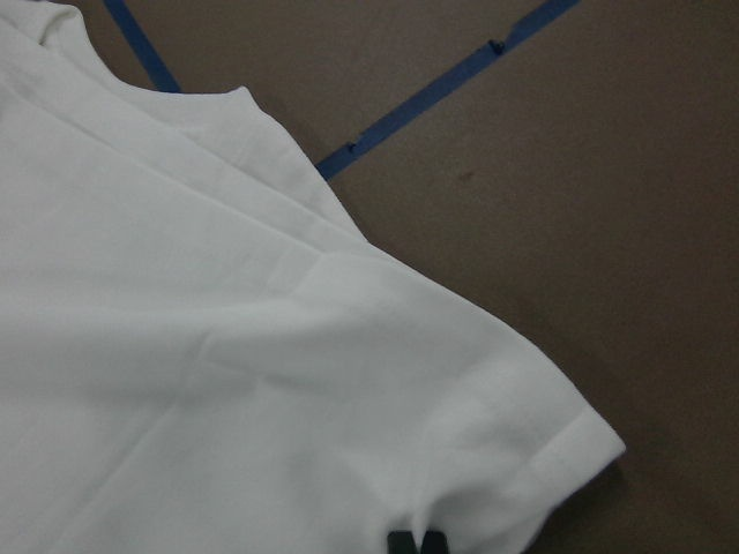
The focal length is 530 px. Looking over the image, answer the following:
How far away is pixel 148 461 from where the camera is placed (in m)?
0.192

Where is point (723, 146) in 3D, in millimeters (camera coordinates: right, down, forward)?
(122, -45, 185)

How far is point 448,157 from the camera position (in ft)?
0.692

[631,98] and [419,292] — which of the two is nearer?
[419,292]

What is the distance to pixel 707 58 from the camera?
0.198 metres

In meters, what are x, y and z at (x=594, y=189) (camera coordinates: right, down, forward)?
(0.080, -0.031, 0.191)

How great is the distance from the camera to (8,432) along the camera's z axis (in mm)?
207

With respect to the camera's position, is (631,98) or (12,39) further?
(12,39)

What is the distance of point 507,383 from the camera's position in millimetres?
166

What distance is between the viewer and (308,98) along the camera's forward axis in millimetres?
241

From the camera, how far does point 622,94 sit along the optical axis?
20.2 cm

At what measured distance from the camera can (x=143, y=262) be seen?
0.733 feet

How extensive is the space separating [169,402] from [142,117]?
0.146m

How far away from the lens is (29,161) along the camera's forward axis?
0.272 m

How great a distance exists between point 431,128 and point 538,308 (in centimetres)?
8.7

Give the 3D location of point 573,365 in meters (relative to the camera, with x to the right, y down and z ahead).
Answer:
(0.065, 0.029, 0.172)

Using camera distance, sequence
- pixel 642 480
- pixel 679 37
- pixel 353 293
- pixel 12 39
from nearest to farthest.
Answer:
pixel 642 480, pixel 353 293, pixel 679 37, pixel 12 39

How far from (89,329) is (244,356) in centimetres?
7.4

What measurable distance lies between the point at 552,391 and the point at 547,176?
0.081 meters

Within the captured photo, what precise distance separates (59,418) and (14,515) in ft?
0.121

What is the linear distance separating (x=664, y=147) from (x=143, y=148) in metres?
0.221

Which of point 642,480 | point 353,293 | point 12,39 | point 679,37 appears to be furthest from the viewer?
point 12,39

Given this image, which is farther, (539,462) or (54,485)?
(54,485)
